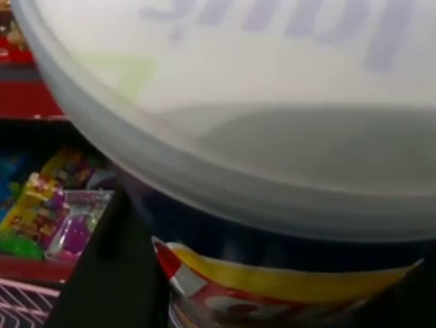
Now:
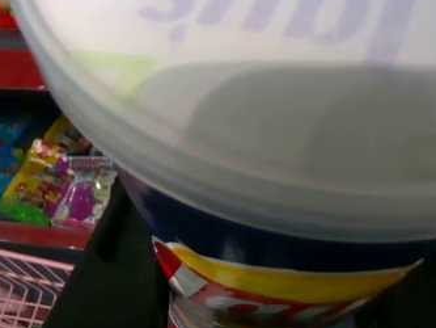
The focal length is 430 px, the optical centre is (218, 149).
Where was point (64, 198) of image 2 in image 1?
[59, 231]
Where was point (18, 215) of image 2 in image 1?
[13, 249]
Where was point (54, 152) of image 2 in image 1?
[50, 186]
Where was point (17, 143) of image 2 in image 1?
[14, 177]
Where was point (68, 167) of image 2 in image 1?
[64, 201]
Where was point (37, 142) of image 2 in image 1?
[34, 176]
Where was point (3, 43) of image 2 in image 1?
[11, 76]
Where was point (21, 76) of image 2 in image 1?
[27, 106]
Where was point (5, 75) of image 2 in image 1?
[12, 105]
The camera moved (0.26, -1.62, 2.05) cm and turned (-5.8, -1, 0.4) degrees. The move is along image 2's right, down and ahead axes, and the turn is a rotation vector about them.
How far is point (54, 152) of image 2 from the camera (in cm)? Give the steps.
In image 1: (50, 186)
Lens distortion: small
With the camera's turn undone = (50, 186) rotated by (5.8, 1, -0.4) degrees = (59, 143)
Disparity in y = 143 - 152 = -9 px, too small to triangulate
Depth ~ 82.2 cm
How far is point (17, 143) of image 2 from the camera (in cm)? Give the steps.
In image 1: (14, 177)
Lens distortion: small
With the camera's turn undone = (14, 177) rotated by (5.8, 1, -0.4) degrees = (23, 135)
Disparity in y = 135 - 143 = -8 px, too small to triangulate
Depth ~ 85.0 cm
